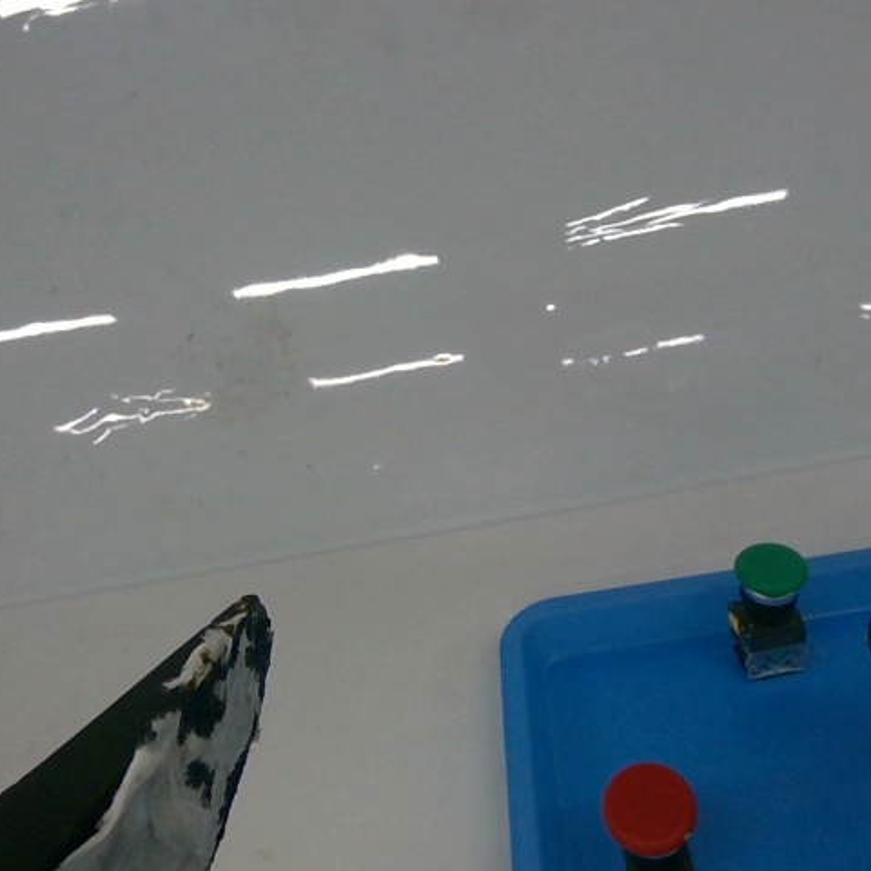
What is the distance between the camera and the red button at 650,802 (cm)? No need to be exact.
30 centimetres
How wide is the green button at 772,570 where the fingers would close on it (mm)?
37 millimetres
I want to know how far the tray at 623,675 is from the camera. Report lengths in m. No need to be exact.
0.44 metres
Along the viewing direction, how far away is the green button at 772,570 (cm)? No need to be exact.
39 centimetres
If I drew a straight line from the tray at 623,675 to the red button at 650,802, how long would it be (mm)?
142 millimetres
